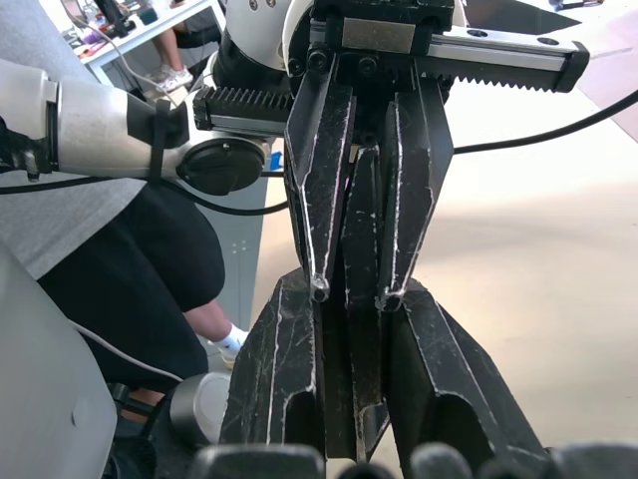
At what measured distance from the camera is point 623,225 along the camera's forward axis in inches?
12.28

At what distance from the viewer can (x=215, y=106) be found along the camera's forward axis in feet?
0.47

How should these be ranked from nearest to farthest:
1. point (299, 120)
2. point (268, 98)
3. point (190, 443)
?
1. point (299, 120)
2. point (268, 98)
3. point (190, 443)

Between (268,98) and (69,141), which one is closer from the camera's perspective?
(268,98)

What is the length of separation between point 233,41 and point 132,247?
0.54 m

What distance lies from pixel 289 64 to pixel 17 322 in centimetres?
23.0

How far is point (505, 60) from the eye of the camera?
4.11 inches

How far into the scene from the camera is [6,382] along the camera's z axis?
0.21 meters

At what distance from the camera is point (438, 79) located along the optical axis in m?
0.10

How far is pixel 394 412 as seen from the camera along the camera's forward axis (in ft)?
0.23

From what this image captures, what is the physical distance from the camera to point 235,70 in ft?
0.75

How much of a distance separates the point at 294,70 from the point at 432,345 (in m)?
0.08

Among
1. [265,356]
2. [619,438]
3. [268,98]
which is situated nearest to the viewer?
[265,356]

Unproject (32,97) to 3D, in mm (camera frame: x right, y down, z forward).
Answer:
(-170, -81, 228)

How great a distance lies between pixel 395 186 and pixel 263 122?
3.30 inches

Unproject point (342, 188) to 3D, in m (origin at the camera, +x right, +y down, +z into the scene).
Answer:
(0.004, -0.009, 0.079)

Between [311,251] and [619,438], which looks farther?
[619,438]

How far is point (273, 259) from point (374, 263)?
32.9 centimetres

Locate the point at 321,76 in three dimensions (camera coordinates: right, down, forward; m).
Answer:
(0.000, -0.041, 0.102)

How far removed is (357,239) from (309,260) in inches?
0.41

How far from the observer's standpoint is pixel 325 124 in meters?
0.09

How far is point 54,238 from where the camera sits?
1.581 ft

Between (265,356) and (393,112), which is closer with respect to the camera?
(265,356)
